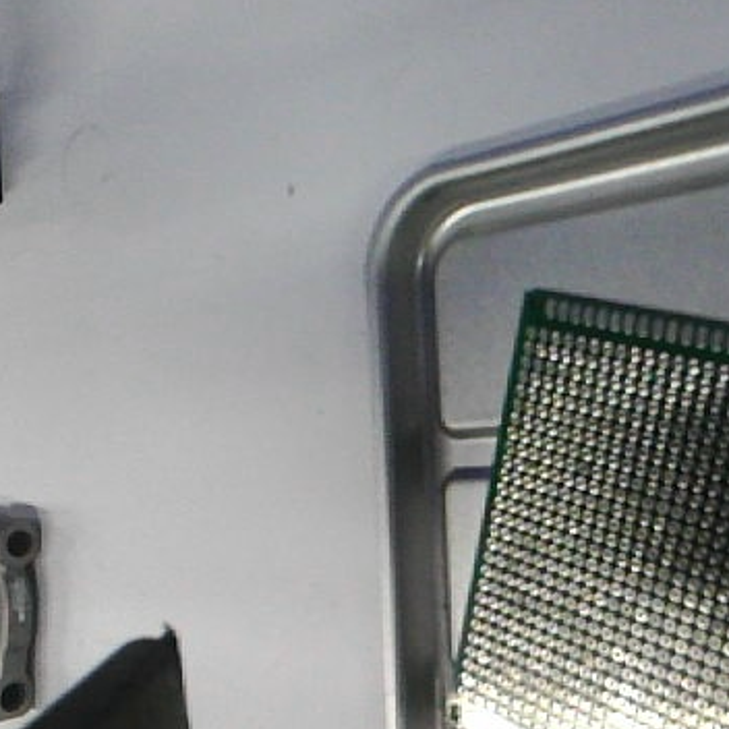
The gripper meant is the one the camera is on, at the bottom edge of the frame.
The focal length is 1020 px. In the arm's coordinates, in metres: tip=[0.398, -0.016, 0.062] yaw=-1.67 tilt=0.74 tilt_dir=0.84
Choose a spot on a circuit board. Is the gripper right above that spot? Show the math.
Circuit board: pixel (680, 452)
Where the gripper would land: (675, 640)
Error right in the image ≈ 0.002 m
Error up in the image ≈ 0.029 m
Image right, in the arm's axes = (cos(yaw), sin(yaw)) = (cos(-1.67), sin(-1.67)) = (-0.099, -0.995)
Image up, in the arm's axes = (-sin(yaw), cos(yaw)) = (0.995, -0.099)
Move = error right · image right + error up · image up = 0.002 · (-0.099, -0.995) + 0.029 · (0.995, -0.099) = (0.029, -0.005) m
Target = tip + move = (0.398, -0.016) + (0.029, -0.005) = (0.427, -0.021) m
Length of the move = √(0.029² + (-0.005)²) = 0.029 m
Lined up (within 0.02 m)? 0.029 ≥ 0.02, so no
